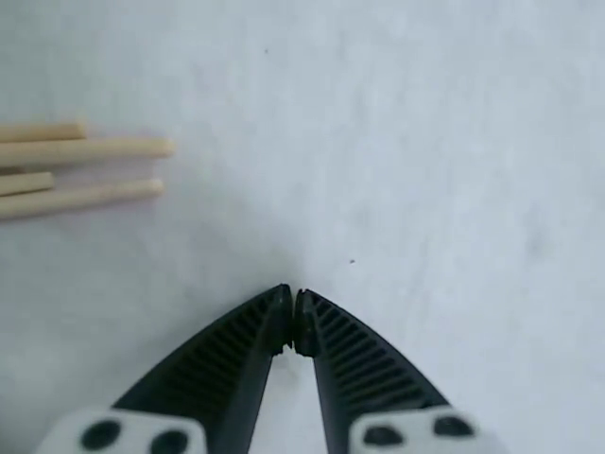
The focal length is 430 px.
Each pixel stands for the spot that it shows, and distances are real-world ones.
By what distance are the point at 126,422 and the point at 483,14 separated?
15.7 cm

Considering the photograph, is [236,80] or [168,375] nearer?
[168,375]

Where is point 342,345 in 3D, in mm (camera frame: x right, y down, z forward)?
(7, 28, 101)

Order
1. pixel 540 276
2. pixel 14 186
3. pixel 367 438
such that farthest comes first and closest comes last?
1. pixel 540 276
2. pixel 14 186
3. pixel 367 438

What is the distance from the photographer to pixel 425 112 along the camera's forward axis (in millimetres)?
145

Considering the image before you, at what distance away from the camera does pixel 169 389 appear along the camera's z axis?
8.6cm

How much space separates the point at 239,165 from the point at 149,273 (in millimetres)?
43

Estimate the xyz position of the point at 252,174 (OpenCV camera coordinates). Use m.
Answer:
(-0.018, -0.017, 0.133)

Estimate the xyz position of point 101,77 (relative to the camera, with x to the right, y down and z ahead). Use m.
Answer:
(-0.055, -0.039, 0.112)

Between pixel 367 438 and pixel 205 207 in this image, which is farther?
pixel 205 207

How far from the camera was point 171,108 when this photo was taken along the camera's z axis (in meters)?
0.123

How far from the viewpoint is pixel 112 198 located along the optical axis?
0.407ft

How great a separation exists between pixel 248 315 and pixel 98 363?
5.2 centimetres

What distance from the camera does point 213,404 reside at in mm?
84

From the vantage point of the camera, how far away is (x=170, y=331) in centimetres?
13.2

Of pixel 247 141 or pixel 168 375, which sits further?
pixel 247 141

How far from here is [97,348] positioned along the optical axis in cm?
12.7

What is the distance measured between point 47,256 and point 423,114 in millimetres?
124

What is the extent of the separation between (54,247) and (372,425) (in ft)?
0.321

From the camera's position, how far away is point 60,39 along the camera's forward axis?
10.9cm

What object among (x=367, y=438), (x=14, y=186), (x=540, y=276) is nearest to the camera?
(x=367, y=438)

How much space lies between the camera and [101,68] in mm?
112
